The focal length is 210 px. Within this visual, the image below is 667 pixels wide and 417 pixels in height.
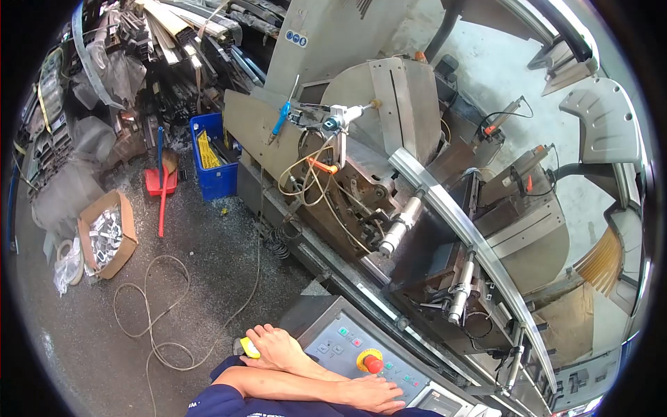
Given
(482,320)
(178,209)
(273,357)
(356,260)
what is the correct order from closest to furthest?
1. (273,357)
2. (482,320)
3. (356,260)
4. (178,209)

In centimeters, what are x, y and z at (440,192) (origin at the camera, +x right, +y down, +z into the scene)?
(39.5, -7.3, 71.1)

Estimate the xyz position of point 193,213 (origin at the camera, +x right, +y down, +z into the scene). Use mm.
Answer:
(-1066, 5, 1392)

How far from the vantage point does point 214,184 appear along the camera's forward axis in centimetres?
139.4

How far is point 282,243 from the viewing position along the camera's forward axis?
1153 millimetres

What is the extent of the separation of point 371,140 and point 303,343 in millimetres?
731

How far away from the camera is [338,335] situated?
16.86 inches

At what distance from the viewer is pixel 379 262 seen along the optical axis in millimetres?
1281

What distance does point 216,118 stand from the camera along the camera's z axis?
1.560 m

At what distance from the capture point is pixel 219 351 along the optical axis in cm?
100.1

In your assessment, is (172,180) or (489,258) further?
(172,180)

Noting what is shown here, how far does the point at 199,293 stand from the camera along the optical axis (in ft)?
3.760

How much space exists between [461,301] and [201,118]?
80.97 inches

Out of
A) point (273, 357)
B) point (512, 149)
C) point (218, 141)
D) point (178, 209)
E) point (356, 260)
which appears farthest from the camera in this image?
point (512, 149)

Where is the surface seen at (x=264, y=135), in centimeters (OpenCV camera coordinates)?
(-29.3, -33.3, 84.7)

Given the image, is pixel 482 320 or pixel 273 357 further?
pixel 482 320

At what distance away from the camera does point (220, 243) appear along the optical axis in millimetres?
1385

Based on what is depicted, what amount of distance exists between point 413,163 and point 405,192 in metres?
0.123

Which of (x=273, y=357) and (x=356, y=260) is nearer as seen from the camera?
(x=273, y=357)

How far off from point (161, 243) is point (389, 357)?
5.144 ft

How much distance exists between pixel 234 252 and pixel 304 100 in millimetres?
1114

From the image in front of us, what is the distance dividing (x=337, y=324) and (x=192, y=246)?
1.314 meters

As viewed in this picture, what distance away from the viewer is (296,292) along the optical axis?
145.0 centimetres
